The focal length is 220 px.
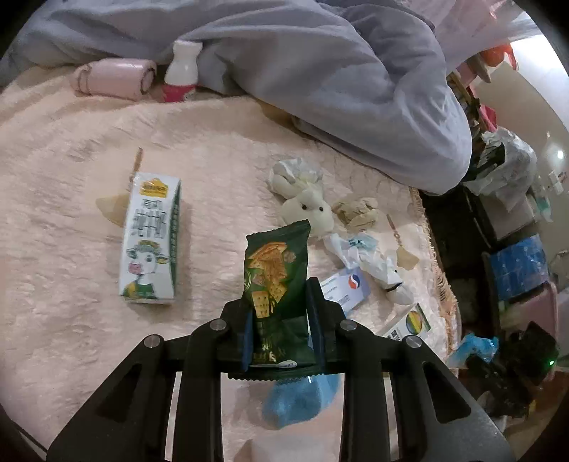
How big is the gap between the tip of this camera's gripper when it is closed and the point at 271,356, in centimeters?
5.0

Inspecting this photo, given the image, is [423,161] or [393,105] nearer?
[393,105]

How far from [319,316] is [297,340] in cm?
1.8

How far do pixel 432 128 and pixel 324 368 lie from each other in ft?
1.07

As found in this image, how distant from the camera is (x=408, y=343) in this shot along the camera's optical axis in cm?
6.3

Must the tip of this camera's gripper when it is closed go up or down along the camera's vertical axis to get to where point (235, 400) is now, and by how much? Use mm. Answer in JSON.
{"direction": "down", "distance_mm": 115}

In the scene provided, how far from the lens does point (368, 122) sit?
0.24m

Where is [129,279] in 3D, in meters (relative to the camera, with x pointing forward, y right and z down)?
(0.132, -0.113, 0.035)

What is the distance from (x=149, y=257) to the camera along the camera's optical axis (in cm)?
14.7

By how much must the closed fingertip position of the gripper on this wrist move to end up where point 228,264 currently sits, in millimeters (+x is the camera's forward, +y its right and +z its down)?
(80, -52, -3)

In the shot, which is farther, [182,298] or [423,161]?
[423,161]

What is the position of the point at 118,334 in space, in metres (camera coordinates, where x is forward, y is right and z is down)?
(0.132, -0.139, 0.087)

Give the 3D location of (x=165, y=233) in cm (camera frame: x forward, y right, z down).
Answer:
(16.2, -9.5, 0.1)

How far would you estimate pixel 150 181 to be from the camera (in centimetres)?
17.2

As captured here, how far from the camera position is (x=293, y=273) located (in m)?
0.11

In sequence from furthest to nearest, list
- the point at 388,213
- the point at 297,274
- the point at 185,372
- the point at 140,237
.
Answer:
1. the point at 388,213
2. the point at 140,237
3. the point at 297,274
4. the point at 185,372

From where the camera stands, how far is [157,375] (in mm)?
52

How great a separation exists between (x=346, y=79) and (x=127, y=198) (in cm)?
29.4

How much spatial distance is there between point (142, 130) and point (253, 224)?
183 mm

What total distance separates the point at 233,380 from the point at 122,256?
14.0cm

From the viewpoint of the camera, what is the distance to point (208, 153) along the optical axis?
0.25m

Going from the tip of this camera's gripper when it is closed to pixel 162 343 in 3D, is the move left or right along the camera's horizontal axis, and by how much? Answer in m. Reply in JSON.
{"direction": "left", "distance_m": 0.045}

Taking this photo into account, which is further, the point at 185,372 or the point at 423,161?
the point at 423,161

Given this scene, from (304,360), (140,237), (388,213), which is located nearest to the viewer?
(304,360)

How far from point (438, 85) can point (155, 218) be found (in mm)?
404

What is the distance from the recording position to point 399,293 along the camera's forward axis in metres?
0.25

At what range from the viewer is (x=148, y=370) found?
0.05m
